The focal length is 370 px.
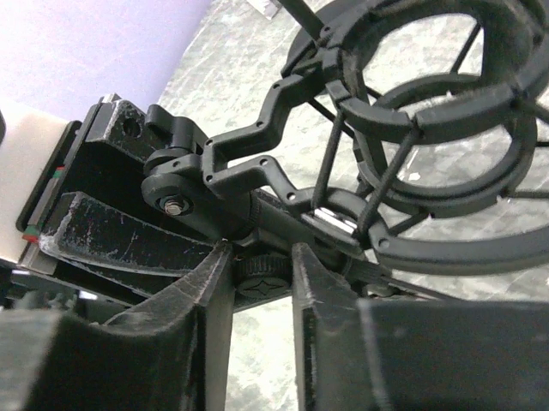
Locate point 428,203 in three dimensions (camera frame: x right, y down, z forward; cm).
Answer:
(4.3, -0.1, 10.4)

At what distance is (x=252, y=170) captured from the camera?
0.110 metres

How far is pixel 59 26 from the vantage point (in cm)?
55.6

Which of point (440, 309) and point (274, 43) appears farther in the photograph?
point (274, 43)

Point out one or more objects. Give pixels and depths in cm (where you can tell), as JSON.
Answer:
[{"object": "shock mount", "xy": [460, 128]}, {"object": "knurled knob", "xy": [264, 276], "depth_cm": 13.6}]

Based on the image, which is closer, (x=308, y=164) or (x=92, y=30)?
(x=308, y=164)

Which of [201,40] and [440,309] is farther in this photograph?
[201,40]

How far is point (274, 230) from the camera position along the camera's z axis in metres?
0.144

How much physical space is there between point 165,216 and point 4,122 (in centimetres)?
6.5

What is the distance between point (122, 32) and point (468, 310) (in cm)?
69.6

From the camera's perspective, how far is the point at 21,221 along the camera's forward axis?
133 mm

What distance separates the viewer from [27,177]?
0.137 metres

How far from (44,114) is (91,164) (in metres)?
0.028

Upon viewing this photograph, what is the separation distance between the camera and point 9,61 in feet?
1.759

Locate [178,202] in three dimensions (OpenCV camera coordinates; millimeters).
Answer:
(-31, -1, 120)

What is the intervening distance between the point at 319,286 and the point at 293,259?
29 millimetres

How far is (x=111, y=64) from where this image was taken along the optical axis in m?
0.612

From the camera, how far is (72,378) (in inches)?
1.53
